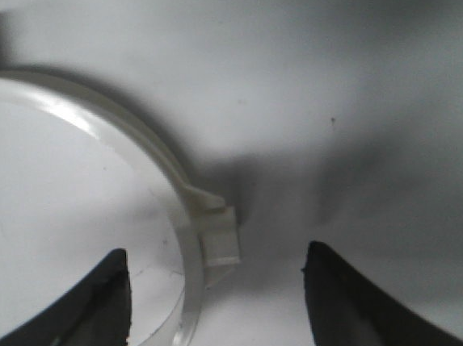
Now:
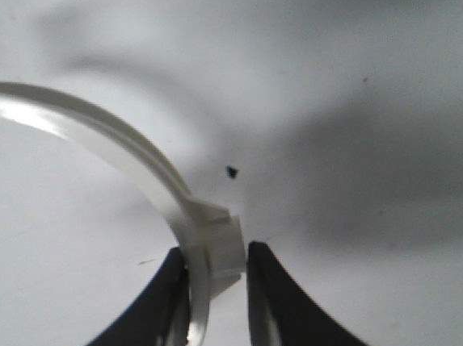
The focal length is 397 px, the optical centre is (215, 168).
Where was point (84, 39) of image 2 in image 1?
[4, 41]
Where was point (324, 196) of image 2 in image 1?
[271, 238]
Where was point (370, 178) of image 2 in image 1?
[322, 223]
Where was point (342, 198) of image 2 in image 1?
[290, 241]
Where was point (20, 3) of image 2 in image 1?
out of view
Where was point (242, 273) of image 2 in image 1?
on the gripper
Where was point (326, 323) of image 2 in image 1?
on the gripper
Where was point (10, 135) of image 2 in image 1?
out of view
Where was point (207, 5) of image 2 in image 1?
[149, 16]
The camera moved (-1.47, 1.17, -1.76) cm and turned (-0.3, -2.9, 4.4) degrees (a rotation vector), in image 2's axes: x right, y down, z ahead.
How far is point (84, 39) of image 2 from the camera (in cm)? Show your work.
Match in image 1: (4, 41)
Lens distortion: small
With the camera's turn undone = (4, 41) rotated by (0.3, 2.9, -4.4) degrees = (20, 57)
Shift in x = 20 - 84 = -64 px
Pixels from centre = 20 - 215 = -195 px
Depth = (focal length * move right - pixels from centre * move ahead) / shift = (397 * (-1.47) - (-195) * (-1.76)) / (-64) = (-583.59 - 343.2) / (-64) = -926.79 / (-64) = 14.5 cm
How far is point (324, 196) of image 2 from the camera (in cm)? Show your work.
Match in image 1: (271, 238)
Lens distortion: small
With the camera's turn undone = (271, 238) rotated by (0.3, 2.9, -4.4) degrees = (297, 231)
Shift in y = 231 - 196 = 35 px
Pixels from centre = 231 - 168 = 63 px
Depth = (focal length * move down - pixels from centre * move ahead) / shift = (397 * 1.17 - 63 * (-1.76)) / 35 = (464.49 - (-110.88)) / 35 = 575.37 / 35 = 16.4 cm
